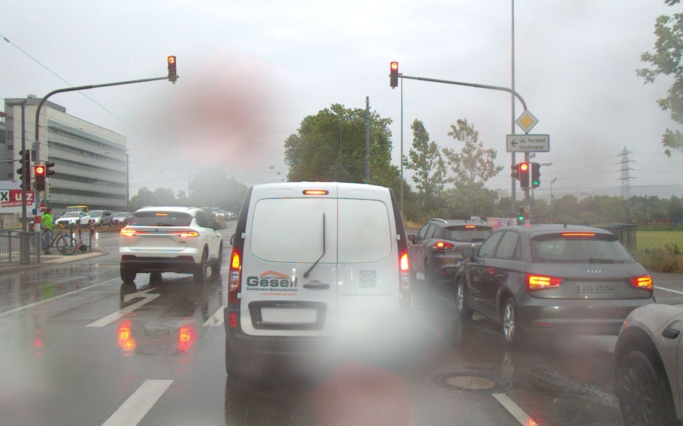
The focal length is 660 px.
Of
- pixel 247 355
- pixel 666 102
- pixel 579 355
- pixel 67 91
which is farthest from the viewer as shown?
pixel 67 91

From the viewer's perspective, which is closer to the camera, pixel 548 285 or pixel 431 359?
pixel 431 359

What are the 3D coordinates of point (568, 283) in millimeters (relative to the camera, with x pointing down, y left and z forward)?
(752, -2526, 7319)

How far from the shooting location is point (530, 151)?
2320 centimetres

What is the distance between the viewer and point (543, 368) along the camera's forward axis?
24.0 feet

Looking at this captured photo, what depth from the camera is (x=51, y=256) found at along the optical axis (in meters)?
22.9

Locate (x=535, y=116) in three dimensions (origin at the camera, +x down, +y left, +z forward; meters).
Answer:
(-3.24, -6.83, 23.27)

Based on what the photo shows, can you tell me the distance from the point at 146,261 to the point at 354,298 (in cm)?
928

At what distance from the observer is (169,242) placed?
14.1 meters

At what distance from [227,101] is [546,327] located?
420 cm

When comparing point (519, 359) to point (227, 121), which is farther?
point (519, 359)

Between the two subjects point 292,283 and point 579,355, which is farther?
point 579,355

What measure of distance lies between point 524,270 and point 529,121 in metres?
16.8

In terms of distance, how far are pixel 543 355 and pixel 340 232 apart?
309 cm

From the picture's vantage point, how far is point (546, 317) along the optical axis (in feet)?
23.8

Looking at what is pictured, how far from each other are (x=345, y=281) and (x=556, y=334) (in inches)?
112

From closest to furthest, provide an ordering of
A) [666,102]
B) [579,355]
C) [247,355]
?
[247,355]
[579,355]
[666,102]

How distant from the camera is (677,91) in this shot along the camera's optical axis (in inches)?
711

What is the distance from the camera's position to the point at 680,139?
1689 cm

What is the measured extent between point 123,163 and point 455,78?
1325 cm

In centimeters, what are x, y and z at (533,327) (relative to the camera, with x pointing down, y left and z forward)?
(123, -217, 741)

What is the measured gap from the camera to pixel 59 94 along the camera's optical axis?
22716 mm

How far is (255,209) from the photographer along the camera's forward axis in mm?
5806
